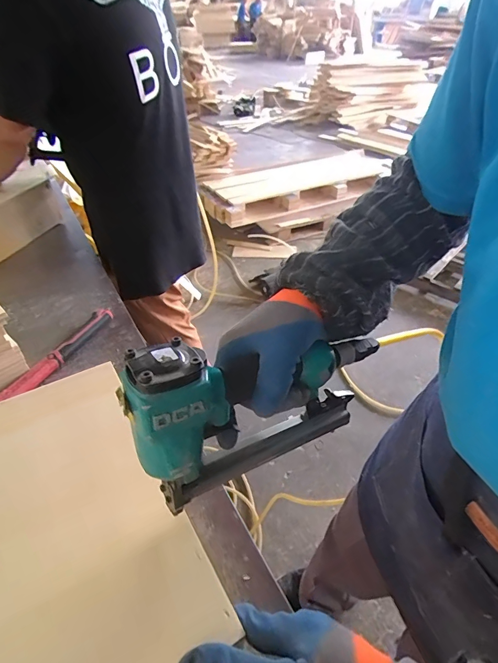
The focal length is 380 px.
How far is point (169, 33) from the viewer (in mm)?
886

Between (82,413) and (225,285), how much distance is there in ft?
6.059

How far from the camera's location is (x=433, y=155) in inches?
13.57

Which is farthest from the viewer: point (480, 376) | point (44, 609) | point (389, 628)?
point (389, 628)

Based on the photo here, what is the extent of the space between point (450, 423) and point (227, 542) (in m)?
0.297

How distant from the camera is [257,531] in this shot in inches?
44.70

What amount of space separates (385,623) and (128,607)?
3.344 feet

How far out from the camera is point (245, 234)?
2588 mm

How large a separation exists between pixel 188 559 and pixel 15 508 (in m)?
0.178

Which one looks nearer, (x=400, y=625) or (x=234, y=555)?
(x=234, y=555)

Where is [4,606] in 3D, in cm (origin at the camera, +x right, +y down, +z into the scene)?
(-19.7, 22.2, 30.6)

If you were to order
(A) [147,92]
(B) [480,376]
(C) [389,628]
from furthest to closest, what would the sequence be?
(C) [389,628] → (A) [147,92] → (B) [480,376]

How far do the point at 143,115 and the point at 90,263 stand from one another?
0.412m

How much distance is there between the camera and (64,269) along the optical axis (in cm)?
100.1

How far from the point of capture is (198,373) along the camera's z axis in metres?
0.271

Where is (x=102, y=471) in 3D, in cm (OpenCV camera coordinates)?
(-15.2, 14.4, 39.3)

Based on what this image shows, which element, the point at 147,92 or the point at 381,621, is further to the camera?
the point at 381,621

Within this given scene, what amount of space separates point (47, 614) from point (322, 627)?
0.710ft

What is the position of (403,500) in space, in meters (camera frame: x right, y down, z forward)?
(0.202, 0.220, 0.495)

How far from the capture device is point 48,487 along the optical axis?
0.383 metres

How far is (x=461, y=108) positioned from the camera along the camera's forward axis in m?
0.292

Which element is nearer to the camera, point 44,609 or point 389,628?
point 44,609

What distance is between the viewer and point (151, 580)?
0.321m
